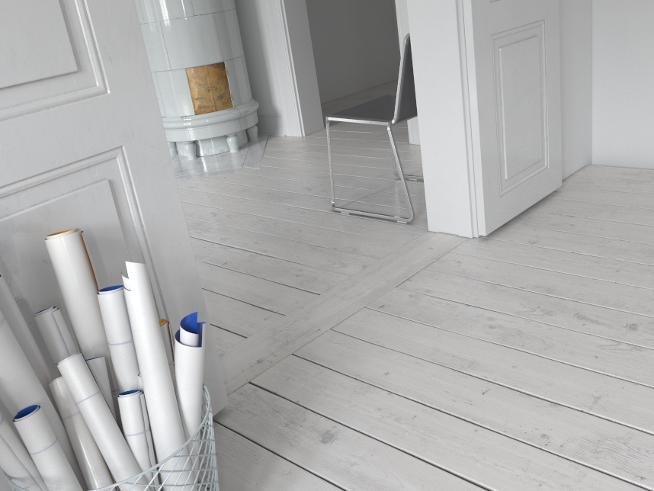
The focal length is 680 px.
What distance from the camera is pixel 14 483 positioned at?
111 centimetres

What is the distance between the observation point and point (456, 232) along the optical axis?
9.08 ft

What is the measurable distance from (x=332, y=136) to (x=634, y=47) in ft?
7.34

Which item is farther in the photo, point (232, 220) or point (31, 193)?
point (232, 220)

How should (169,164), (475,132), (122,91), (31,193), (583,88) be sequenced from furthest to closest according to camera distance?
(583,88) > (475,132) > (169,164) > (122,91) > (31,193)

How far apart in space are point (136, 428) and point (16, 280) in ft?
1.20

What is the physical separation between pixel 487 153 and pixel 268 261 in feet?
3.22

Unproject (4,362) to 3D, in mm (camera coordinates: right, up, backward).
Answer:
(-541, -196, -1139)

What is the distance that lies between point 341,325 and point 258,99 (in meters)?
3.35

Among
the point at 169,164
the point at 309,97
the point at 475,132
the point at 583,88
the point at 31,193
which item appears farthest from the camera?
the point at 309,97

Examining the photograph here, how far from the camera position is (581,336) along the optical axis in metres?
1.93

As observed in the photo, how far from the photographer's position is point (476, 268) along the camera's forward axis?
245 cm

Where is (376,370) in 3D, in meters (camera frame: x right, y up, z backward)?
(0.14, -0.36, -1.92)

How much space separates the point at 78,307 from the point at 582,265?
172 centimetres

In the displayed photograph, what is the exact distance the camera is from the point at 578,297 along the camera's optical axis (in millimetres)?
2142

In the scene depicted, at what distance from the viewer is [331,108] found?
593 centimetres

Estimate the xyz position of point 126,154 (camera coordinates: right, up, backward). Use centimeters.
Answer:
(-44, 20, -148)

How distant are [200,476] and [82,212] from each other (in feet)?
2.23

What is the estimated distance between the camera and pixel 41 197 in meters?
1.33

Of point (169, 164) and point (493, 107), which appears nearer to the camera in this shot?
point (169, 164)

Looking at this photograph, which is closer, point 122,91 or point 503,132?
point 122,91

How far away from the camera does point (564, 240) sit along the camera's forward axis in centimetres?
257

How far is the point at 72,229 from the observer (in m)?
1.34
